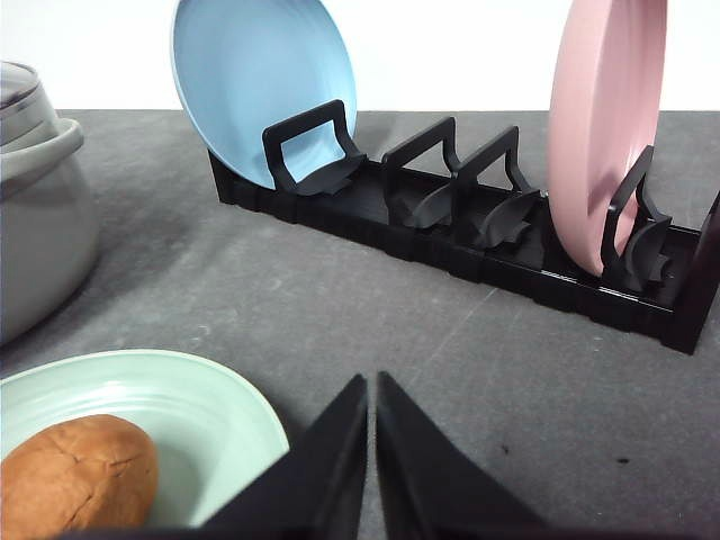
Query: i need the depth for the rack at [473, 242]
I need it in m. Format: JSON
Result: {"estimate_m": 0.363}
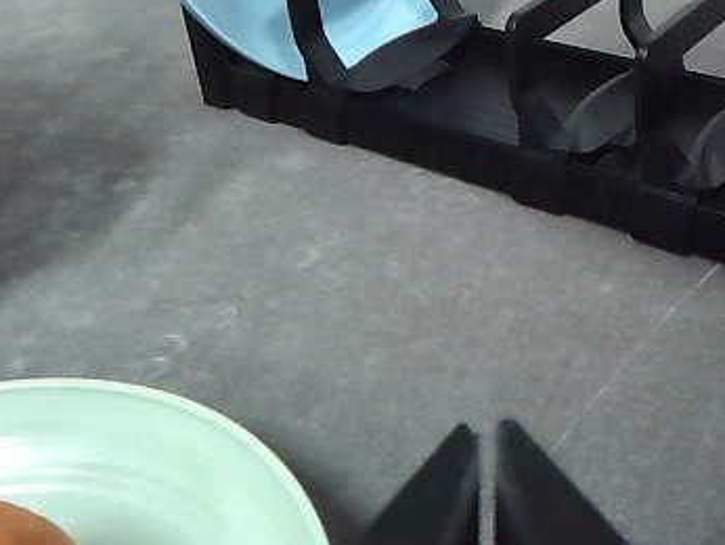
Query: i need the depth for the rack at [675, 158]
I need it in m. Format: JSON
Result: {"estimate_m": 0.352}
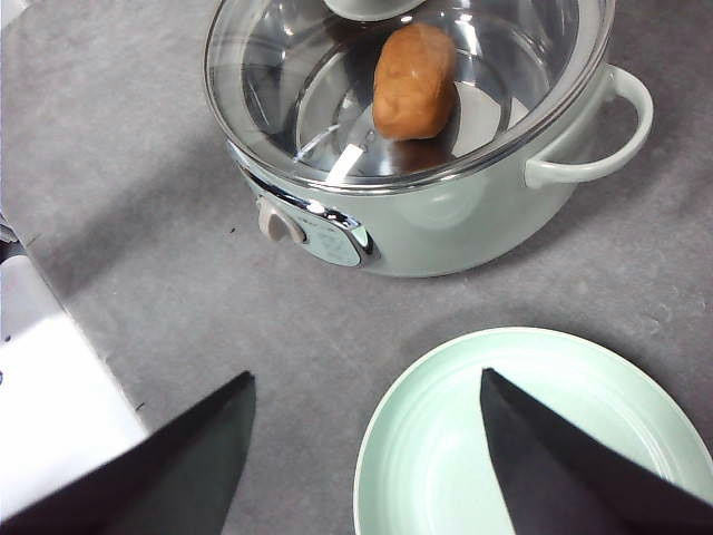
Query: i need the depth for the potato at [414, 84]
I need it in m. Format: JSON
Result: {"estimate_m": 0.327}
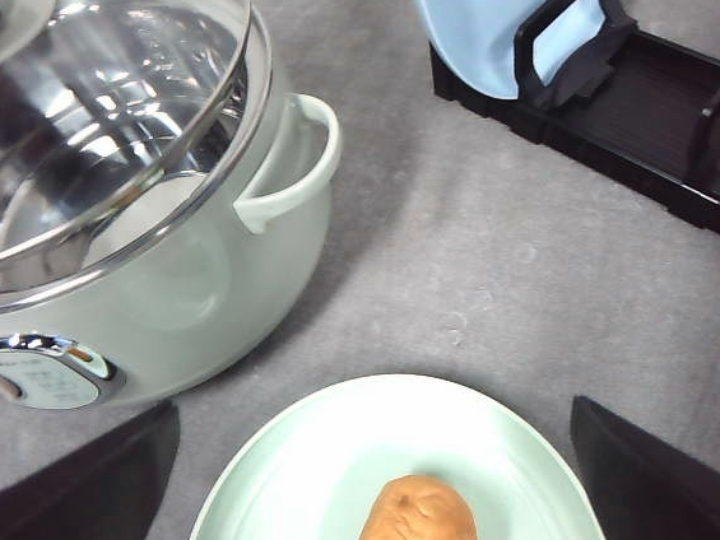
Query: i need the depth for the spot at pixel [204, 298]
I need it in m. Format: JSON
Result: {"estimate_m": 0.285}
